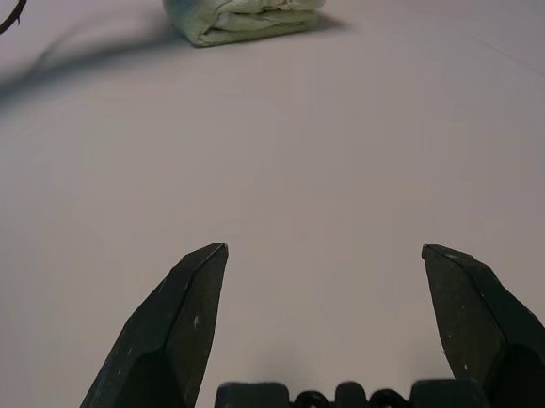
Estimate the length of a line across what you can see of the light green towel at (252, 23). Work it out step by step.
Physical size: about 18.1 cm
Endpoints: (173, 23), (314, 23)
Apparent size = 314 - 173 = 141 px
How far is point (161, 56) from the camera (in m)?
0.395
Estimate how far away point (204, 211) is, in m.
0.242
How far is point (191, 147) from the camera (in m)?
0.289
